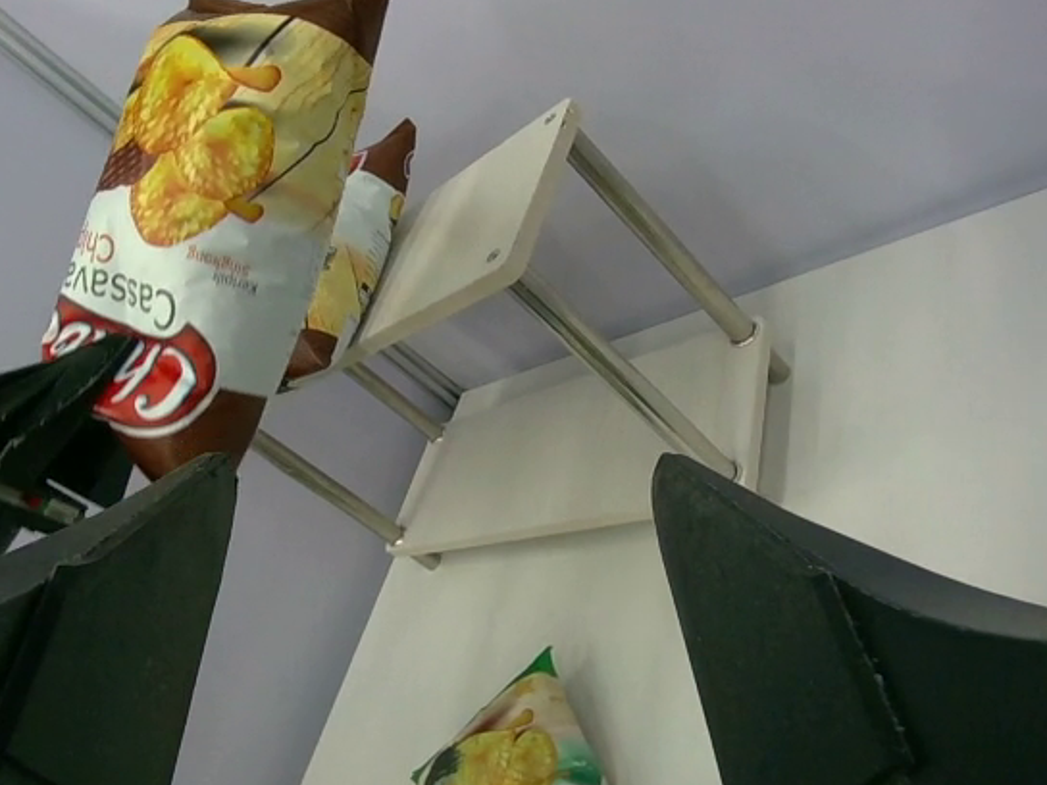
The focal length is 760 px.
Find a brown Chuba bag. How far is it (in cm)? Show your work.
Pixel: (201, 249)
Opposite edges: (130, 452), (288, 2)
Size in pixels = √((288 − 130)² + (452 − 2)²) = 477 px
Actual size ≈ 22.7 cm
Depth = focal length × actual size ÷ size in pixels = 760 × 22.7 ÷ 477 = 36.2 cm
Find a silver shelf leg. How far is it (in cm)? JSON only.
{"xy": [534, 295], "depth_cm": 51.4}
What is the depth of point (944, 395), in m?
0.594
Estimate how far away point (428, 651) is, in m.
0.877
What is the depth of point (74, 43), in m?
0.902
